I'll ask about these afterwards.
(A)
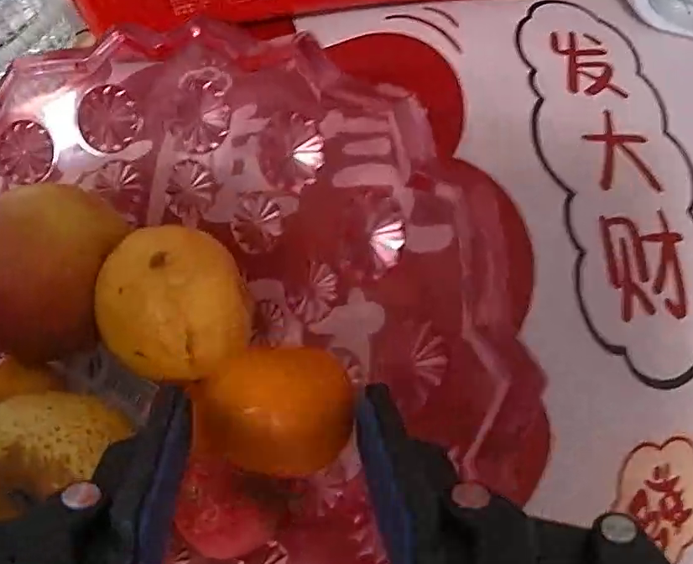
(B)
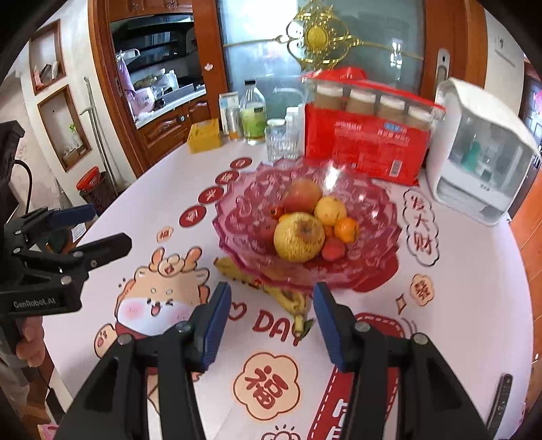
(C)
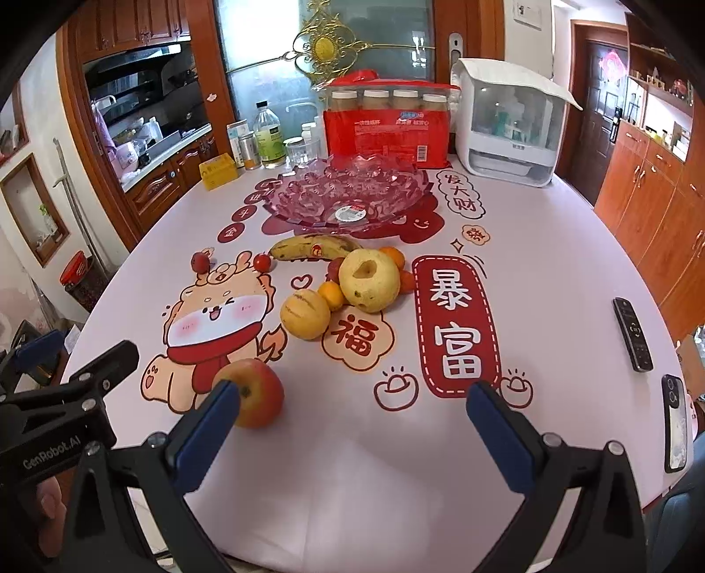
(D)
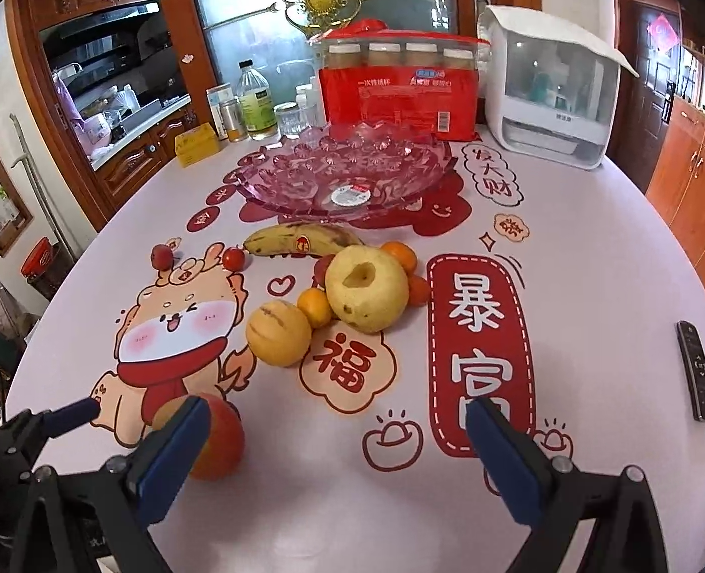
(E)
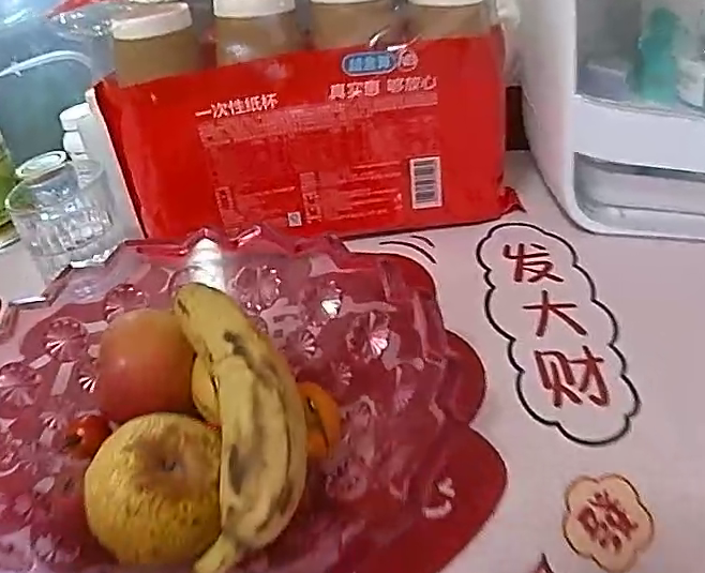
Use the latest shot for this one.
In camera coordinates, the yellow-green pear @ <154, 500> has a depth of 9.8 inches.
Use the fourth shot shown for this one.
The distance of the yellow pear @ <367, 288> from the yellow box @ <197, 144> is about 23.8 inches.
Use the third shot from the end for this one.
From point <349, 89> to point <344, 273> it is 17.9 inches.
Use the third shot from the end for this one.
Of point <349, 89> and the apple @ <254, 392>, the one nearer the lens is the apple @ <254, 392>.
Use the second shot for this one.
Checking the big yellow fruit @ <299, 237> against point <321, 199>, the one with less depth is the big yellow fruit @ <299, 237>.
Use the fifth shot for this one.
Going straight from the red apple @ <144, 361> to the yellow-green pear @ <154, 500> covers 3.7 inches.
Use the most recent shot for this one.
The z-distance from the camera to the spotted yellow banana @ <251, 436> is 10.1 inches.
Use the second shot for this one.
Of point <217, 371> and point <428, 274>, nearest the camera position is point <217, 371>.
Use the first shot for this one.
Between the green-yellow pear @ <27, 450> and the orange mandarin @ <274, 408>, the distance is 2.8 inches.
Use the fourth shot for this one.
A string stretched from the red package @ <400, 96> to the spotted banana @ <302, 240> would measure 13.7 inches.
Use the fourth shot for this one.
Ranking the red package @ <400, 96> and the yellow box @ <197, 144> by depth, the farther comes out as the yellow box.
